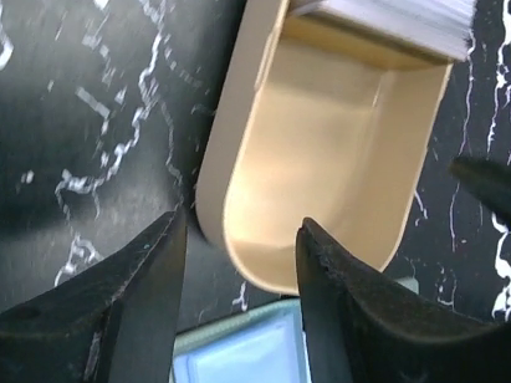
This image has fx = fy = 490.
### In a straight line, how far is the tan tray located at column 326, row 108 from the fingertips? (in inches) Format: JSON
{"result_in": 5.1}

